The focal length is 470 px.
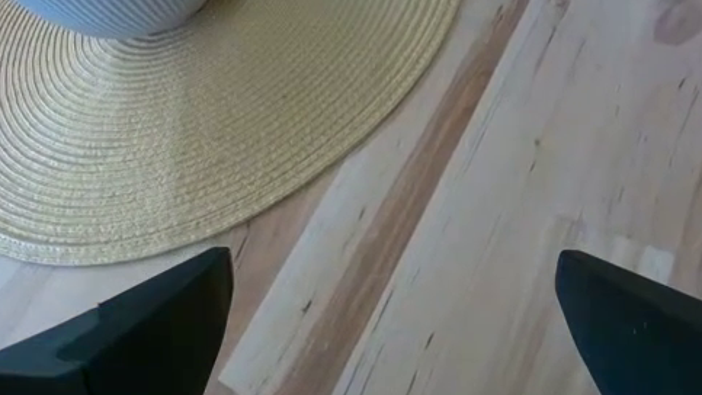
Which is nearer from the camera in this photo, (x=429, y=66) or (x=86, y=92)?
(x=429, y=66)

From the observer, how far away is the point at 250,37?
0.935 feet

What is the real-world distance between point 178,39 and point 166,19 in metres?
0.03

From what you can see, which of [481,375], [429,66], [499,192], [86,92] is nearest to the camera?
[481,375]

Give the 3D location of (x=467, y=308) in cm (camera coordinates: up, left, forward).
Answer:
(-4.4, -4.6, 18.4)

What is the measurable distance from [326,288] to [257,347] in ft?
0.12

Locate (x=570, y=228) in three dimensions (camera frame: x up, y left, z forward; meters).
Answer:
(-0.013, -0.089, 0.187)

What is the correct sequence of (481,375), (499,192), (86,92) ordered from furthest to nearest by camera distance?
(86,92)
(499,192)
(481,375)

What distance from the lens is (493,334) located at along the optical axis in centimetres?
17.7

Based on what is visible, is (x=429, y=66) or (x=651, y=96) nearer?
(x=651, y=96)

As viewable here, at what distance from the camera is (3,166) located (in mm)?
288

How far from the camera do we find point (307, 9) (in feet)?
0.93

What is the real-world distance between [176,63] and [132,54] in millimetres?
38

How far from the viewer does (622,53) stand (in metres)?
0.22

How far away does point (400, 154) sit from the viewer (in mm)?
223

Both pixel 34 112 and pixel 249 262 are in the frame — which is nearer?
pixel 249 262

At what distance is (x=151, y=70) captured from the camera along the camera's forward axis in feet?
0.96

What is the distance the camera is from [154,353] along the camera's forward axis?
74 millimetres

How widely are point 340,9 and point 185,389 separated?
0.786 ft

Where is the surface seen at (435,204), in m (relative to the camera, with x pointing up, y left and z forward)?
(-0.003, -0.037, 0.207)

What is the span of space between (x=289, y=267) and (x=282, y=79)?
11.0 cm

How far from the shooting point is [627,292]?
0.08m

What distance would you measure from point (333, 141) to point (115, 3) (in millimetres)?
136
